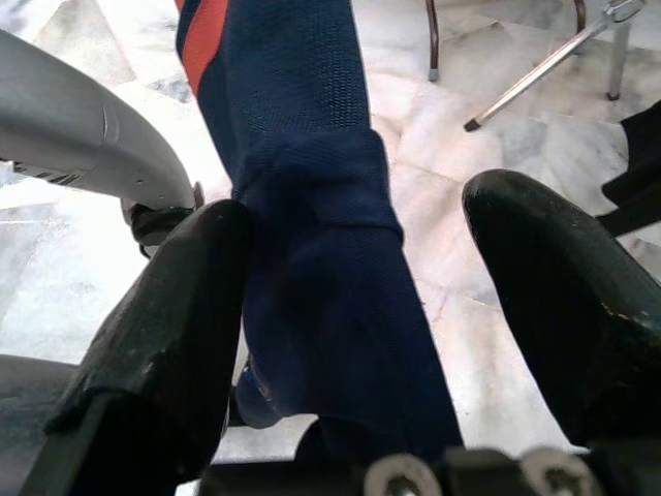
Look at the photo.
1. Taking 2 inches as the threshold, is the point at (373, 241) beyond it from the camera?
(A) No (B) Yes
(B) Yes
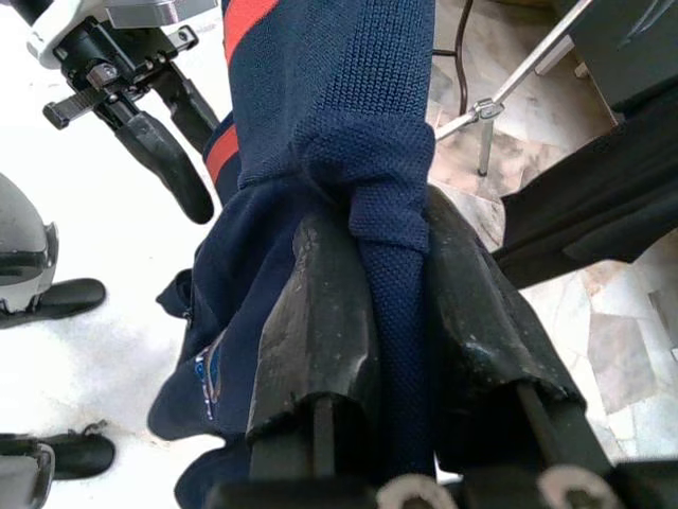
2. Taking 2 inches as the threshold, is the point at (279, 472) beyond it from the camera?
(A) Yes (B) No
(A) Yes
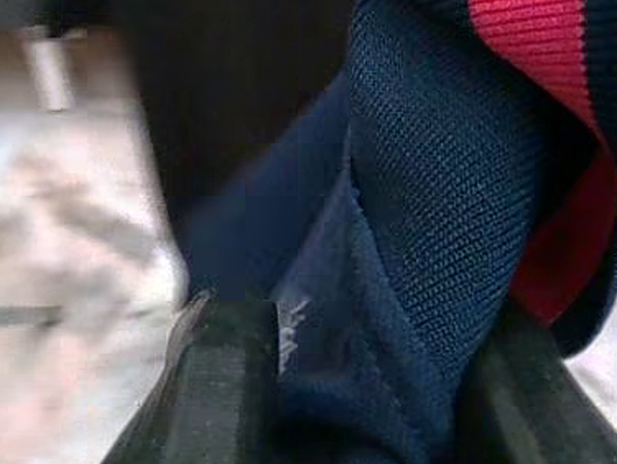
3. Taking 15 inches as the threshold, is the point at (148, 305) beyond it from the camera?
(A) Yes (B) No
(A) Yes
